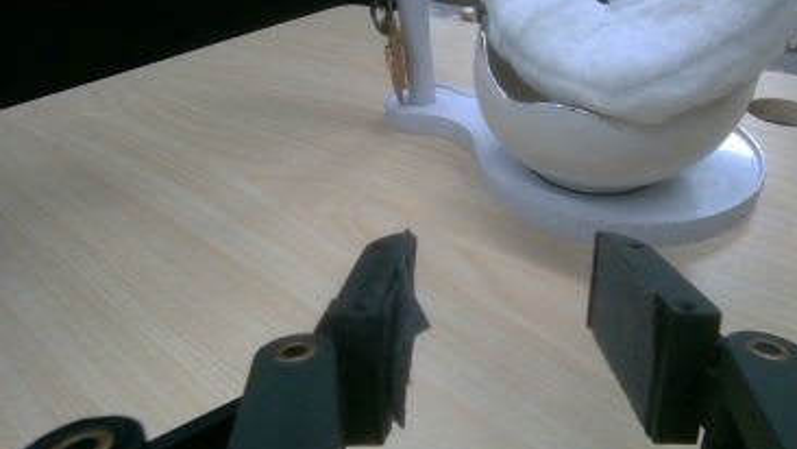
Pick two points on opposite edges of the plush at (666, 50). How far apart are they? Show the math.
True size: about 11.3 cm
Edge pixels: (497, 50), (782, 50)
Apparent size = 782 - 497 = 285 px
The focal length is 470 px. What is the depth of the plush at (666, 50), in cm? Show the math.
Depth = focal length * true size / apparent size = 470 * 11.3 / 285 = 18.6 cm
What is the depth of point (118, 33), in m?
0.605
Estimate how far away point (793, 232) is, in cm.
24.1
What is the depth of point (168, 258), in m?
0.247
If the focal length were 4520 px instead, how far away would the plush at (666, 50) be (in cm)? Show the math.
Depth = focal length * true size / apparent size = 4520 * 11.3 / 285 = 179.2 cm
